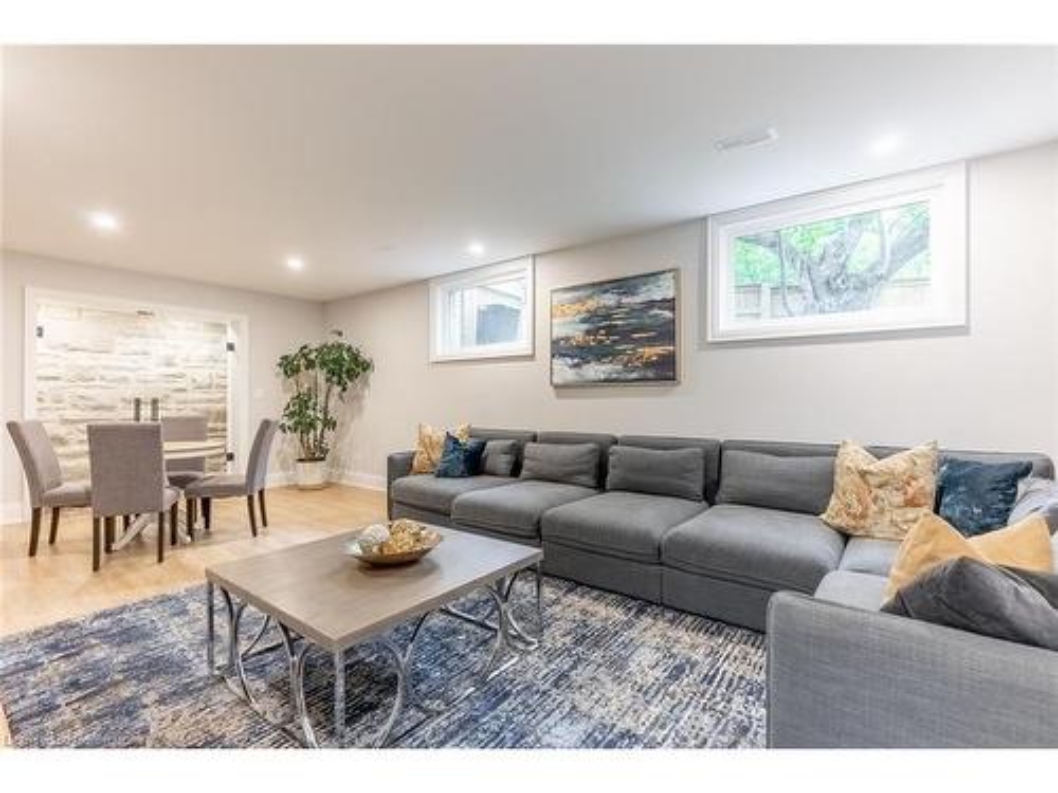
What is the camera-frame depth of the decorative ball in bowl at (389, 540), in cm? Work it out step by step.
Opposite edges: (347, 550), (441, 537)
Physical span across the view ≈ 37.9 cm
Span in the image = √((441 - 347)² + (550 - 537)²) = 95 px
Focal length ≈ 480 px
Depth = focal length · physical span / span in the image = 480 · 37.9 / 95 = 191.5 cm
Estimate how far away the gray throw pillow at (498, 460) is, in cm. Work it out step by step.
Opposite edges: (481, 458), (518, 458)
Physical span across the view ≈ 30.5 cm
Span in the image = 518 - 481 = 37 px
Depth = focal length · physical span / span in the image = 480 · 30.5 / 37 = 395.7 cm
